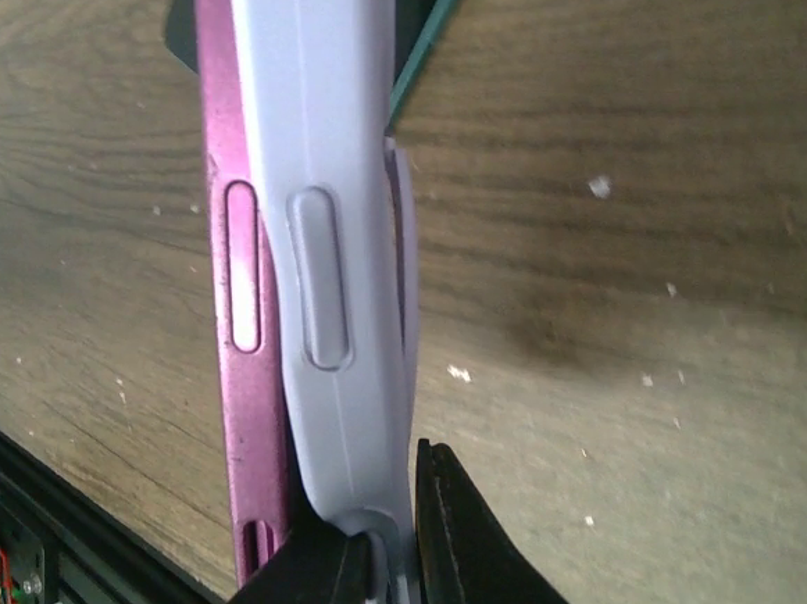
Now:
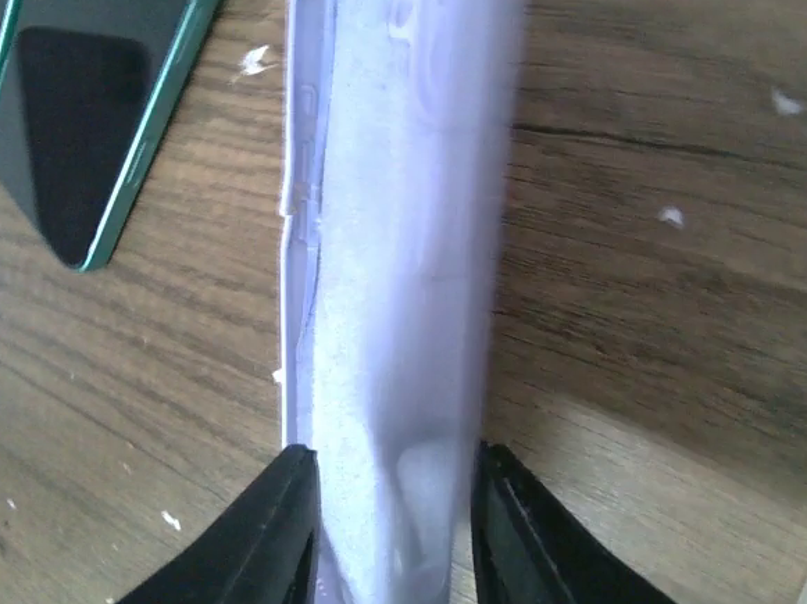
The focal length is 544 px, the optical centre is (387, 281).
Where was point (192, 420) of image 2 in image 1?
[489, 260]
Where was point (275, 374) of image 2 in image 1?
[595, 185]
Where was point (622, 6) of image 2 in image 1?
out of view
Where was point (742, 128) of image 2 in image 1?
out of view
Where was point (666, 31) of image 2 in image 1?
out of view
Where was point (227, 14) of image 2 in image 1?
out of view
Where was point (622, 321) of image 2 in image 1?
out of view
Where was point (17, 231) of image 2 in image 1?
hidden
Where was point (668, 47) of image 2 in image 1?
out of view
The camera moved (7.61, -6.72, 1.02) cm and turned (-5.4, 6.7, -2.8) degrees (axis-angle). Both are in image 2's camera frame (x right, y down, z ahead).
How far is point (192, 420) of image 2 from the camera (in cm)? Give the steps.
In image 1: (489, 260)
Lens distortion: small
Without the rotation = (489, 260) rotated by (5.4, -6.7, 2.8) degrees = (427, 212)
Shift in x = 427 - 192 = 235 px
Pixels from centre = 427 - 387 = 40 px
Depth = (focal length * move right - pixels from centre * move ahead) / shift = (544 * 7.61 - 40 * 1.02) / 235 = (4139.84 - 40.8) / 235 = 4099.04 / 235 = 17.4 cm
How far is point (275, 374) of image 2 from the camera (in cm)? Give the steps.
In image 1: (595, 185)
Lens distortion: small
Without the rotation = (595, 185) rotated by (5.4, -6.7, 2.8) degrees = (534, 144)
Shift in x = 534 - 275 = 259 px
Pixels from centre = 534 - 387 = 147 px
Depth = (focal length * move right - pixels from centre * move ahead) / shift = (544 * 7.61 - 147 * 1.02) / 259 = (4139.84 - 149.94) / 259 = 3989.9 / 259 = 15.4 cm
